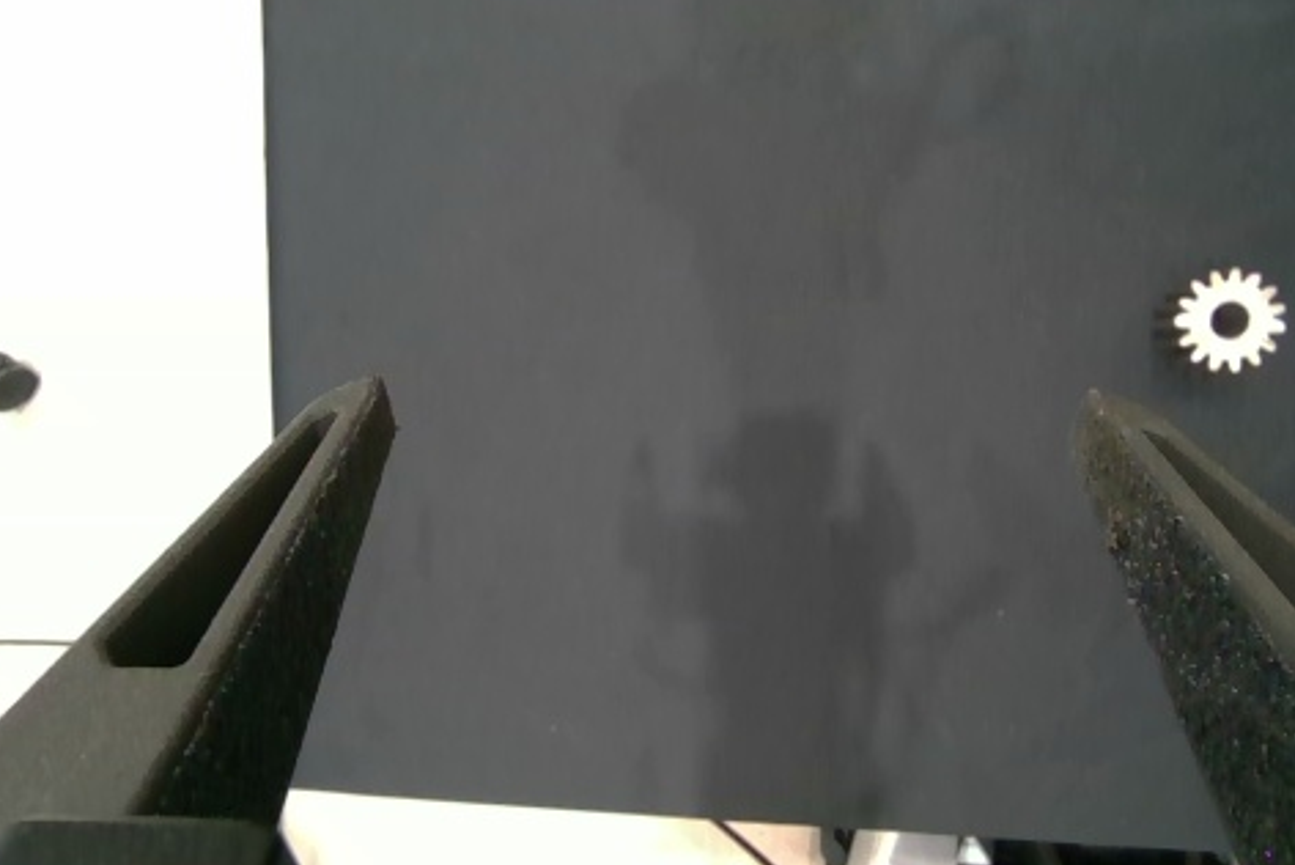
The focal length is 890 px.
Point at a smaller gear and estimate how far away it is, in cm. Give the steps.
Position in the image: (1227, 319)
Edge pixels: (1172, 321), (1282, 321)
Apparent size = 1282 − 1172 = 110 px
Actual size ≈ 4.3 cm
Depth = focal length × actual size ÷ apparent size = 890 × 4.3 ÷ 110 = 34.8 cm
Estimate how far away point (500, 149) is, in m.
0.424
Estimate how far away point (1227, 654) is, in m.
0.090
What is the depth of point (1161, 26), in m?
0.380
